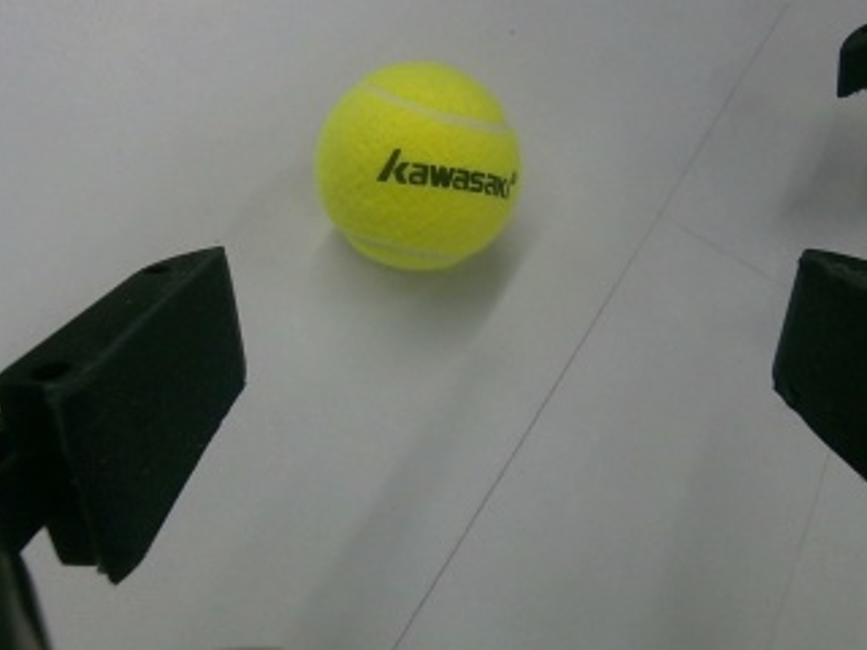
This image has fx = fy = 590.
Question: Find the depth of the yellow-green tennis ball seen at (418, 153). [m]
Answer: 0.17 m

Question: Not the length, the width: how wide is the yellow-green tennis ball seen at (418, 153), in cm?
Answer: 6 cm

